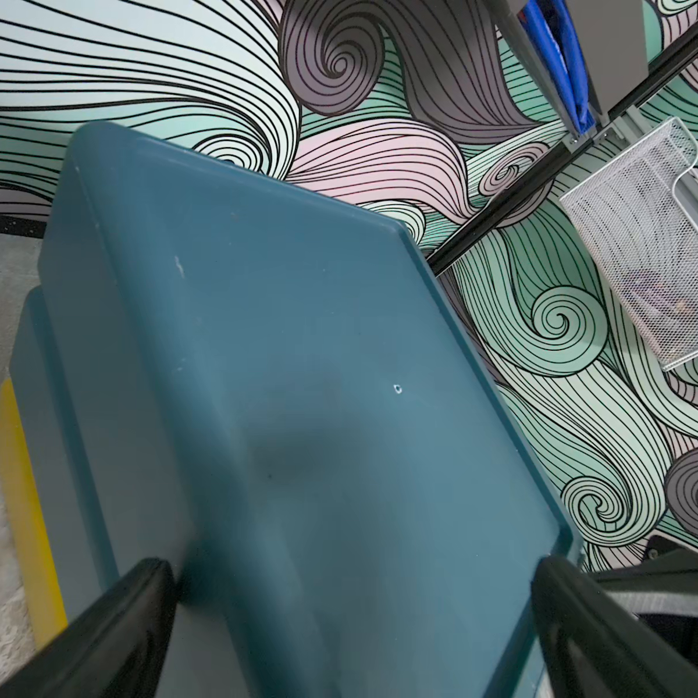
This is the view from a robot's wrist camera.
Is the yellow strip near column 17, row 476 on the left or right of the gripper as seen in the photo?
Left.
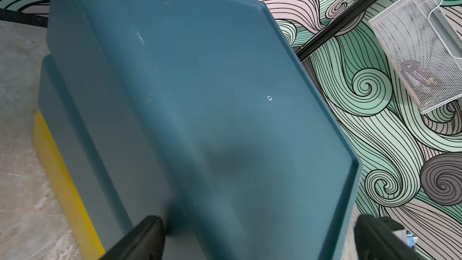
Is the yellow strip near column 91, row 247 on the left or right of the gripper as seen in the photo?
Left.
